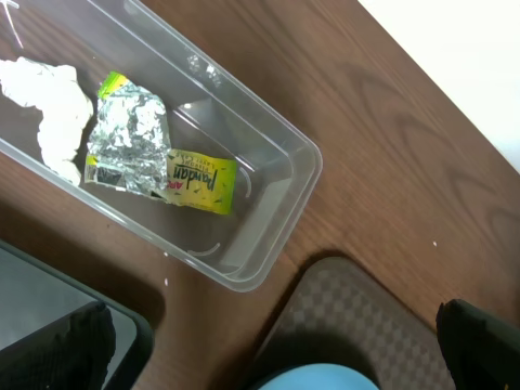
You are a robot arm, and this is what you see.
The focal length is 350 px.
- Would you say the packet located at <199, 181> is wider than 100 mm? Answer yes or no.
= no
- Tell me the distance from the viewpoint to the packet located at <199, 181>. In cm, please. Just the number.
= 33
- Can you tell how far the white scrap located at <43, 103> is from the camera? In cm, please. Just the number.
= 27
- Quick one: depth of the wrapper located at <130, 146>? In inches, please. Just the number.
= 12
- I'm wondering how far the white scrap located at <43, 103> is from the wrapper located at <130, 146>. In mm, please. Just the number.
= 71
